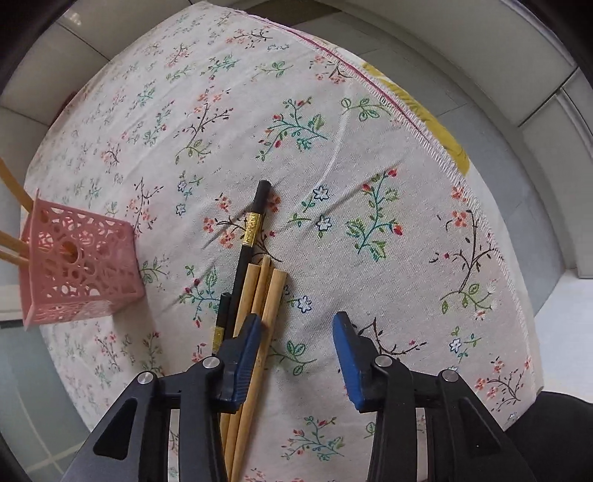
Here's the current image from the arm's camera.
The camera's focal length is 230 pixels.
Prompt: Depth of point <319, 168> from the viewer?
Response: About 12.5 centimetres.

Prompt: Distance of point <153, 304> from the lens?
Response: About 14.5 centimetres.

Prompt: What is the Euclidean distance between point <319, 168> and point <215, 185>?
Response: About 6.8 centimetres.

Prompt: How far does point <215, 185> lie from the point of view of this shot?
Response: About 13.8 centimetres.

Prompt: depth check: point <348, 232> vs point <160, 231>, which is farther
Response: Point <160, 231>.

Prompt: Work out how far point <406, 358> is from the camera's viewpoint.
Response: About 11.1 centimetres.

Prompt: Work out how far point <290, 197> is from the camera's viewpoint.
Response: About 12.8 centimetres.

